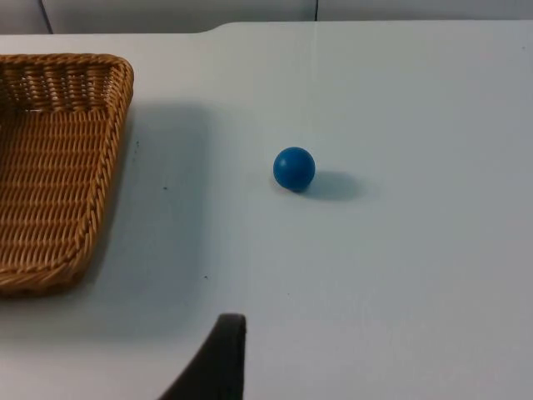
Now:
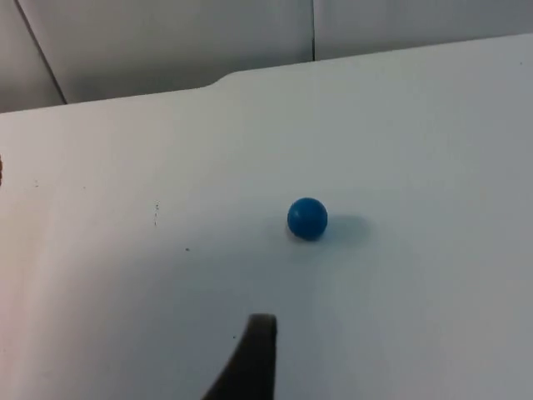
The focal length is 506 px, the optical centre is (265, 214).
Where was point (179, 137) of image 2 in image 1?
[168, 79]
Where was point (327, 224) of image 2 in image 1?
[315, 176]
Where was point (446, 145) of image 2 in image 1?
[442, 115]
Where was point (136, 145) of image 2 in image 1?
hidden
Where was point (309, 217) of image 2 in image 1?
[296, 168]
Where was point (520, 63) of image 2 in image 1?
[523, 46]
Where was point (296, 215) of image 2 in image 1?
[283, 164]
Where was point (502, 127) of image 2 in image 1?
[500, 103]
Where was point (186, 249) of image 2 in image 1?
[165, 188]
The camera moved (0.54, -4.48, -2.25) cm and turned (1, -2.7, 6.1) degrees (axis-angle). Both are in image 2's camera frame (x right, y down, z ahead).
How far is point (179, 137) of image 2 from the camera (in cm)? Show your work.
Same point in image 1: (168, 79)
Lens distortion: small
Corrected for the turn = (168, 79) rotated by (-1, 2.7, -6.1) degrees = (180, 99)
Parallax in y = 99 - 137 = -38 px
Pixels from centre = 99 - 214 = -115 px
Depth = (focal length · move down - pixels from centre · move ahead) / parallax = (506 · (-4.48) - (-115) · (-2.25)) / (-38) = (-2266.88 - 258.75) / (-38) = -2525.63 / (-38) = 66.5 cm
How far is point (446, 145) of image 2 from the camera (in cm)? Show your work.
Same point in image 1: (442, 115)
Lens distortion: small
Corrected for the turn = (442, 115) rotated by (-1, 2.7, -6.1) degrees = (457, 103)
Parallax in y = 103 - 145 = -42 px
Pixels from centre = 103 - 214 = -111 px
Depth = (focal length · move down - pixels from centre · move ahead) / parallax = (506 · (-4.48) - (-111) · (-2.25)) / (-42) = (-2266.88 - 249.75) / (-42) = -2516.63 / (-42) = 59.9 cm
